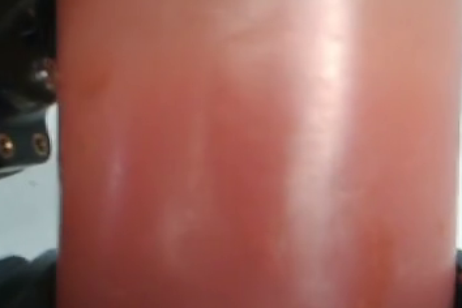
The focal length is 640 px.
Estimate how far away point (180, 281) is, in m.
0.085
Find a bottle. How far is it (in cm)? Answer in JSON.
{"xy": [262, 30], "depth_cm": 8.4}
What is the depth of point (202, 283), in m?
0.085
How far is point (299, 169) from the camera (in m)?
0.085
